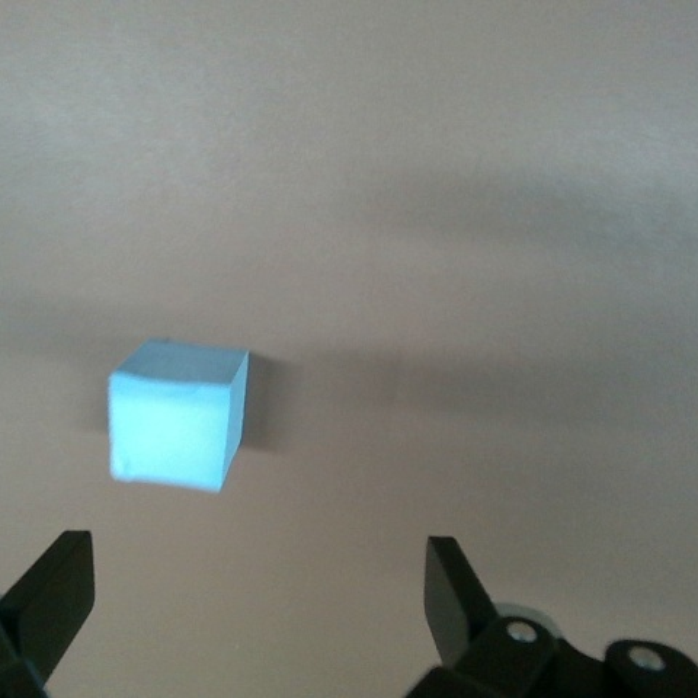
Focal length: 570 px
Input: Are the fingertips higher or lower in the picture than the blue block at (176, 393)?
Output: The fingertips are lower in the picture.
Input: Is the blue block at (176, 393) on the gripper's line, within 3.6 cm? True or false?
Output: False
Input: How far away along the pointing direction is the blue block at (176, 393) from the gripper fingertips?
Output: That'd be 0.115 m.
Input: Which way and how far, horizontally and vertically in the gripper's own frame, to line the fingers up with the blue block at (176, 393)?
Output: The gripper should go 0.048 m to the left and 0.034 m up.
